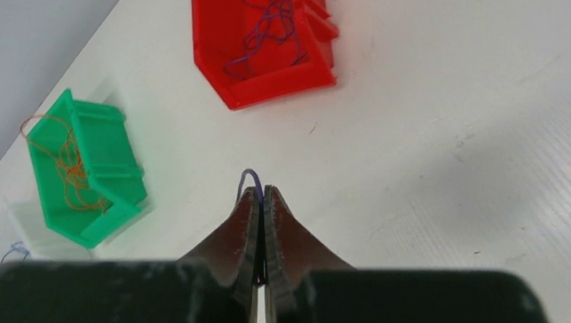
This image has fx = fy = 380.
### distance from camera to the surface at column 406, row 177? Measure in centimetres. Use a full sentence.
The distance from the camera to the surface at column 406, row 177 is 33 centimetres.

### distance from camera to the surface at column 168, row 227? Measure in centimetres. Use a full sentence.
The distance from the camera to the surface at column 168, row 227 is 48 centimetres.

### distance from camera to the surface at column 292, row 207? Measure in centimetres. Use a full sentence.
The distance from the camera to the surface at column 292, row 207 is 39 centimetres.

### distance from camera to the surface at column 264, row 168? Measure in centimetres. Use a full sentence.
The distance from the camera to the surface at column 264, row 168 is 41 centimetres.

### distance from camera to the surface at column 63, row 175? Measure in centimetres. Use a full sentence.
The distance from the camera to the surface at column 63, row 175 is 52 centimetres.

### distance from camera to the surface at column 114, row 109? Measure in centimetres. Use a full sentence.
The distance from the camera to the surface at column 114, row 109 is 53 centimetres.

